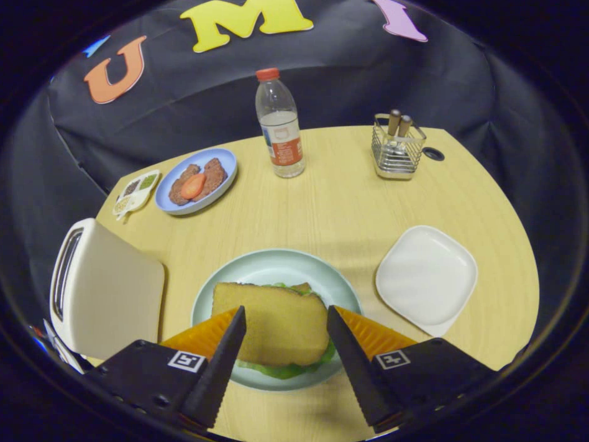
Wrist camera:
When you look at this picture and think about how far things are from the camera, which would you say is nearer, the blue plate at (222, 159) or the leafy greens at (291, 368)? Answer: It looks like the leafy greens is nearer.
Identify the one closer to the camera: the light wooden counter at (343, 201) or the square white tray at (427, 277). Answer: That would be the square white tray.
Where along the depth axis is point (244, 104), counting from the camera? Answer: I'd estimate 49.7 centimeters.
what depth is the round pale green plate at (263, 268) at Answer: Around 24.6 centimeters.
